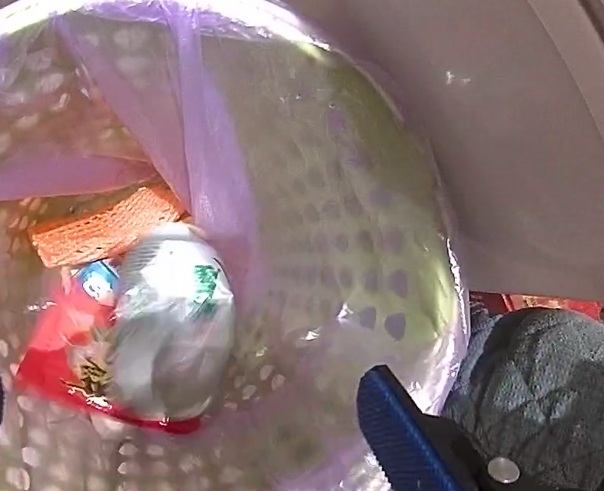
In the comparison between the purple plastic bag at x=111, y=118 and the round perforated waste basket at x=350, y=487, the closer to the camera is the round perforated waste basket.
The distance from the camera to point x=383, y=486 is 7 inches.
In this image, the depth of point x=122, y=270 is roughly 13 inches.
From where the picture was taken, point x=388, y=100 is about 8 inches away.
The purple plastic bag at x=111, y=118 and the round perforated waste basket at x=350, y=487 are 9 inches apart.
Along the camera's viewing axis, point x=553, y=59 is 4 inches out.
